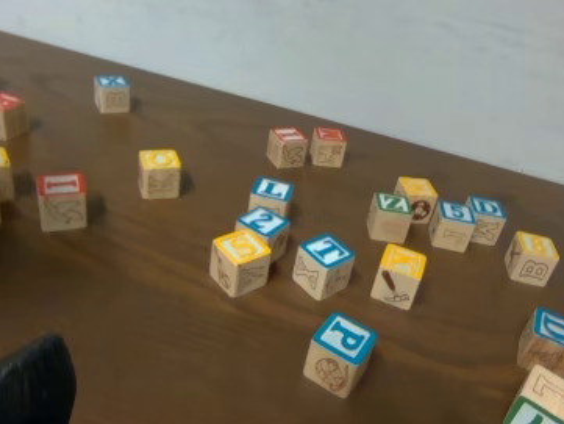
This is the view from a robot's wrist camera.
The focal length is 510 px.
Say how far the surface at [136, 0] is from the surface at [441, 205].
around 0.447 metres
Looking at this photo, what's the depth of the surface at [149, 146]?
around 0.504 metres
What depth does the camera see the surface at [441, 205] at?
around 0.432 metres
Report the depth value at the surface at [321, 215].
around 0.450 metres
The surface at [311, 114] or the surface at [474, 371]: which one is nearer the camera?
the surface at [474, 371]
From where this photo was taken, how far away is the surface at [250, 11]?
around 0.589 metres
